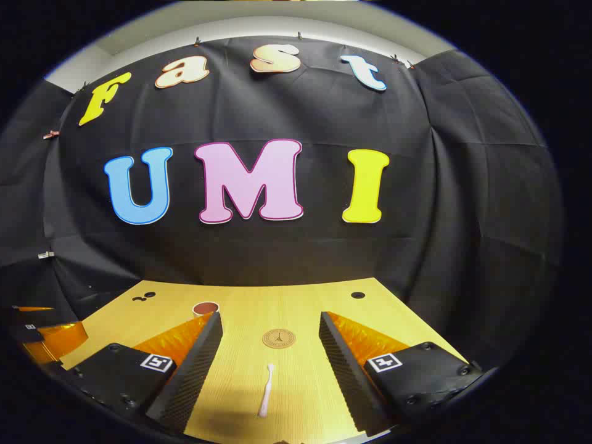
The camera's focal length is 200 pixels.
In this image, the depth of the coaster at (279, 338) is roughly 44.8 cm.
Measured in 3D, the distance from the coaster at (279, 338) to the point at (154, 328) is 37.9 cm.
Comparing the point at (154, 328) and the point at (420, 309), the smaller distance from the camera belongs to the point at (154, 328).
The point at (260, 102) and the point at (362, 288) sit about 90.0 cm from each other.
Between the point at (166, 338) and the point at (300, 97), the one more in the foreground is the point at (166, 338).
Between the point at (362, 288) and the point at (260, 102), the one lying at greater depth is the point at (362, 288).
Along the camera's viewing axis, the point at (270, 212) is 68.2 cm out.
